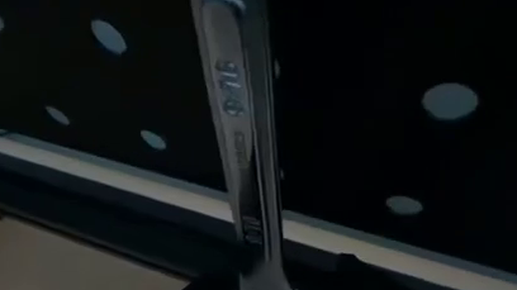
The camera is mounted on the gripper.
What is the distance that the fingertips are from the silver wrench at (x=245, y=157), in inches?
1.7
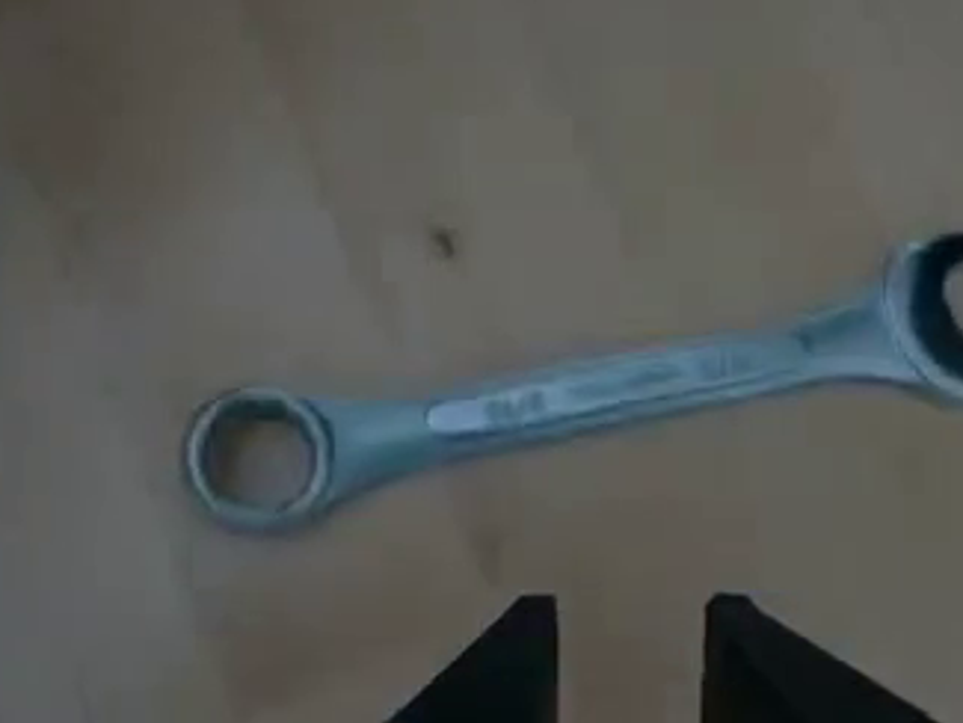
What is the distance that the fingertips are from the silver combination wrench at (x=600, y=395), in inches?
2.1
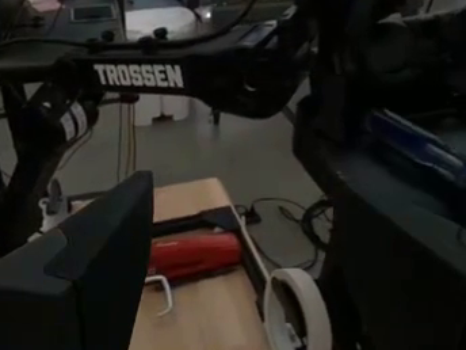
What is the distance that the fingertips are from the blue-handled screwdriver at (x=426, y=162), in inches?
10.6
